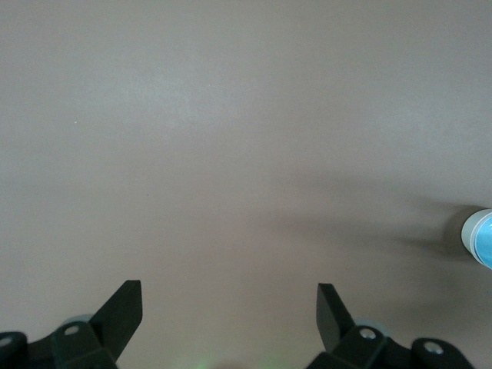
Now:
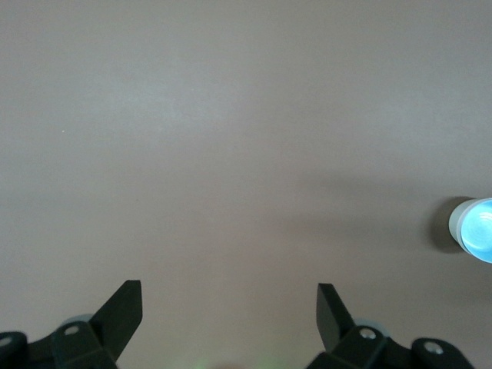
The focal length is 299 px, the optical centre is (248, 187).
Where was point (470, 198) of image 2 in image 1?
[485, 208]
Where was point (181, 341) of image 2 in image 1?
[186, 338]
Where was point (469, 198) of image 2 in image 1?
[485, 208]
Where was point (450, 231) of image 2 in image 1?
[463, 239]
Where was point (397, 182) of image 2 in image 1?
[411, 188]
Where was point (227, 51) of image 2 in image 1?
[246, 47]
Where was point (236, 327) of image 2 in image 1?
[242, 327]
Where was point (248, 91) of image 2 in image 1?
[266, 90]
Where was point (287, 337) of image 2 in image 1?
[292, 338]
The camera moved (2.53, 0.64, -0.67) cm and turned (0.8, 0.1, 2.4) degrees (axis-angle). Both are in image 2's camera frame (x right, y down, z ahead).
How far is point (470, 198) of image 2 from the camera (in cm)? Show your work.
Same point in image 1: (485, 208)
Lens distortion: small
With the camera's turn undone = (485, 208) rotated by (-0.8, -0.1, -2.4) degrees = (485, 202)
Disparity in x = 485 − 470 = 15 px
Pixels from centre = 485 − 248 = 237 px
Depth = (focal length × move right − pixels from centre × move ahead) ÷ disparity = (299 × 2.53 − 237 × (-0.67)) ÷ 15 = (756.47 − (-158.79)) ÷ 15 = 915.26 ÷ 15 = 61.0 cm
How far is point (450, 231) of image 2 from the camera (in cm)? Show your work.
Same point in image 1: (463, 239)
Lens distortion: small
With the camera's turn undone = (463, 239) rotated by (-0.8, -0.1, -2.4) degrees = (465, 234)
Disparity in x = 465 − 450 = 15 px
Pixels from centre = 465 − 248 = 217 px
Depth = (focal length × move right − pixels from centre × move ahead) ÷ disparity = (299 × 2.53 − 217 × (-0.67)) ÷ 15 = (756.47 − (-145.39)) ÷ 15 = 901.86 ÷ 15 = 60.1 cm
